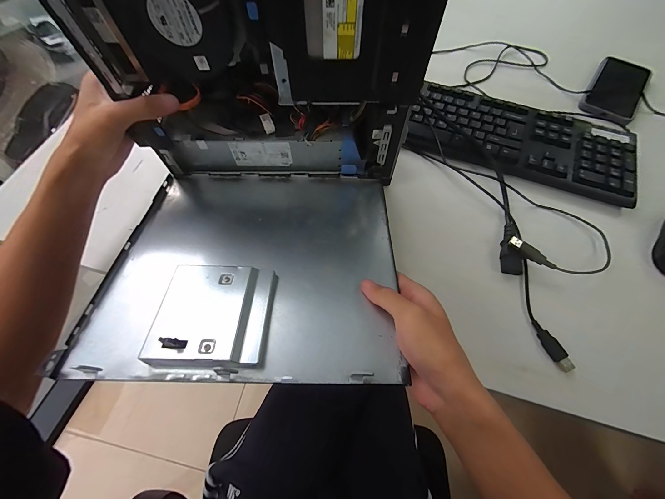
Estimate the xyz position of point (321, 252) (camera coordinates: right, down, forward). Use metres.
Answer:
(-0.013, 0.004, 0.322)

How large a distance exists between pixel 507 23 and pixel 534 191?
1.329ft

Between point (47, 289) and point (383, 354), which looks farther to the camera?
point (47, 289)

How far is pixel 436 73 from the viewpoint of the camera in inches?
20.18

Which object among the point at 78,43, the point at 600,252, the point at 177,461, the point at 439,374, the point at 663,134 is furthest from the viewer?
the point at 177,461

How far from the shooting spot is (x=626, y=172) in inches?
15.26

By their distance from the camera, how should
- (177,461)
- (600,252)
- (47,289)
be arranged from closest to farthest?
(47,289) → (600,252) → (177,461)

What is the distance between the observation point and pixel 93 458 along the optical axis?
0.893m

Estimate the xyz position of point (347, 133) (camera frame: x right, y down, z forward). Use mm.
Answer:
(19, -146, 354)

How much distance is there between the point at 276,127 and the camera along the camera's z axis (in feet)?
1.161

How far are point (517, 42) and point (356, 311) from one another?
0.656 m

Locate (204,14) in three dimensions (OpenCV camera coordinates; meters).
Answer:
(-0.110, -0.202, 0.241)

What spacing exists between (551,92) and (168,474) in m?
1.397

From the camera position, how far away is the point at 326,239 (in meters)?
0.333

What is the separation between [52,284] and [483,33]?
2.761ft

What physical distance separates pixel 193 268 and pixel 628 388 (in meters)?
0.826

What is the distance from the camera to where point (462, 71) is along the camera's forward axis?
52.1cm

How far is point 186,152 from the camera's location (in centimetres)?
37.4

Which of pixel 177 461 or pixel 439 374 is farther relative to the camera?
pixel 177 461

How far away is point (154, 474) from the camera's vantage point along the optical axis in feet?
2.913

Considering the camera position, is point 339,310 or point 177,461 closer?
point 339,310

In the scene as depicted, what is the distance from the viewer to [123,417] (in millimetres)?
932

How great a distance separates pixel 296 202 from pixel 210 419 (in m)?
0.922
